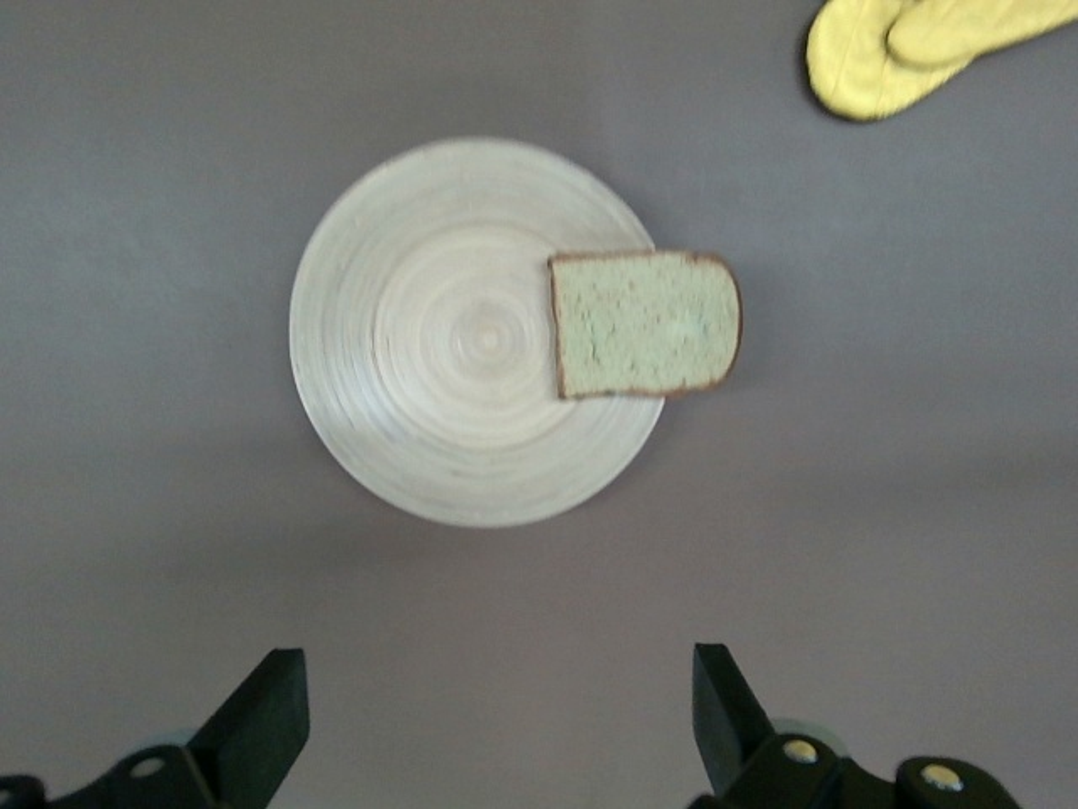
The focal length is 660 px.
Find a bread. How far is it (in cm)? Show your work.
Location: (645, 321)
Edge pixels: (557, 327), (740, 320)
Apparent size = sqrt((740 - 557)^2 + (327 - 320)^2) = 183 px
Actual size: about 13.8 cm
Distance from the camera = focal length * actual size / apparent size = 660 * 13.8 / 183 = 49.8 cm
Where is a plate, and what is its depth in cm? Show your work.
Location: (421, 324)
Edge pixels: (459, 141), (487, 526)
Apparent size = sqrt((487 - 459)^2 + (526 - 141)^2) = 386 px
Actual size: about 30.6 cm
Distance from the camera = focal length * actual size / apparent size = 660 * 30.6 / 386 = 52.3 cm
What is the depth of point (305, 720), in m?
0.156
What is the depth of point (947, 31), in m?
0.484
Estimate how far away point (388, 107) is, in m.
0.521
